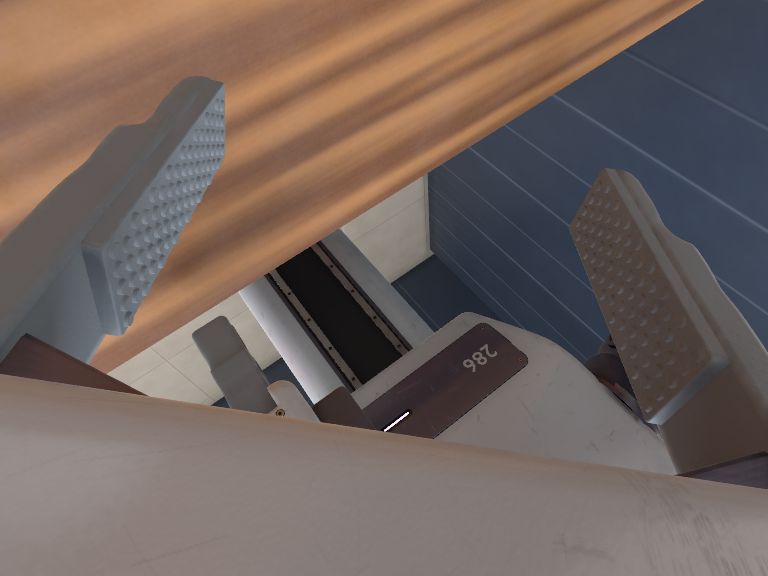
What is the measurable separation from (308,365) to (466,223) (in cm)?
136.9

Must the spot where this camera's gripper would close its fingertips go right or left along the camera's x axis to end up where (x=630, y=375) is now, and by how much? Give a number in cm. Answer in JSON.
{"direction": "right", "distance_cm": 4.7}

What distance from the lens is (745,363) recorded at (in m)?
0.09

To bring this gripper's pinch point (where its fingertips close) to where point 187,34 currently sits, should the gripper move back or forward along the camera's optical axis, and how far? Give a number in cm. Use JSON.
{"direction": "forward", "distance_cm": 8.0}

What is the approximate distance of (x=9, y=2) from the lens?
0.18 m

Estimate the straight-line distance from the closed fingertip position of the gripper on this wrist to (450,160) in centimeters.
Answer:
171.8

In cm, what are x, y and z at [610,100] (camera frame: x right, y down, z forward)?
(49.1, -40.6, 107.6)

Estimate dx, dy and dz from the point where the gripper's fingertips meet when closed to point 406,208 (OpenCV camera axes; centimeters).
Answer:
(8.6, -29.7, 193.9)

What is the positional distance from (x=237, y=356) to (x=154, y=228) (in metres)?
0.20

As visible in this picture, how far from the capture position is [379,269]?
2.28m

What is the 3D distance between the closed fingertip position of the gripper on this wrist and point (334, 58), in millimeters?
167

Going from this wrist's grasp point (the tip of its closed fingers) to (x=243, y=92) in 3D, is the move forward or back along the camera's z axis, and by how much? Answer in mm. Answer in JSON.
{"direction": "forward", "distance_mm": 116}

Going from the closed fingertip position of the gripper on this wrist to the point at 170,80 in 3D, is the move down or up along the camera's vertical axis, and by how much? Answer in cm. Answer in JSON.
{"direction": "up", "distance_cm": 6.1}

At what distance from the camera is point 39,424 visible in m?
0.04

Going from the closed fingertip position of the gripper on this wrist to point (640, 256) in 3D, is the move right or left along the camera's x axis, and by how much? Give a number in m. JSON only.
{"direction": "right", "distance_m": 0.051}

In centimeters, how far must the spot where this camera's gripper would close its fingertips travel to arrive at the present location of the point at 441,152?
26.7

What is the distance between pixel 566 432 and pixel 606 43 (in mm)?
345

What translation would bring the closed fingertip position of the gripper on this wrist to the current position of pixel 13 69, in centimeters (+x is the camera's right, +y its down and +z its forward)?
(-15.1, -4.9, 5.1)

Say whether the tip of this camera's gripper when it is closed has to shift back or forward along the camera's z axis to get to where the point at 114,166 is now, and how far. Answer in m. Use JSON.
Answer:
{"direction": "back", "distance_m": 0.050}

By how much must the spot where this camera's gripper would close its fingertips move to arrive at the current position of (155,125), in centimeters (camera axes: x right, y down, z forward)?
(-5.6, 0.2, -3.7)
